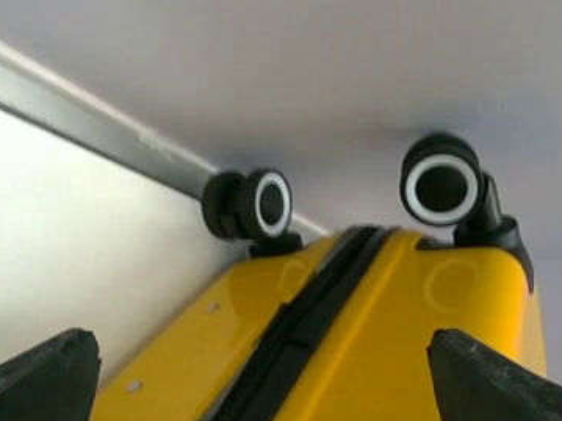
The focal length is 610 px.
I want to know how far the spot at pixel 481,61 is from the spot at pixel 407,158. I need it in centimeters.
approx. 9.7 cm
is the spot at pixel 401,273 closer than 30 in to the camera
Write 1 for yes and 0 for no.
1
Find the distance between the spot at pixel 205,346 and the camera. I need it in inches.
approx. 13.4 in
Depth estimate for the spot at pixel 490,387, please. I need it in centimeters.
approx. 10.4 cm
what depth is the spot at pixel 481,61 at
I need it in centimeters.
approx. 32.9 cm
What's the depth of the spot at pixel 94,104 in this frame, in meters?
approx. 0.386 m
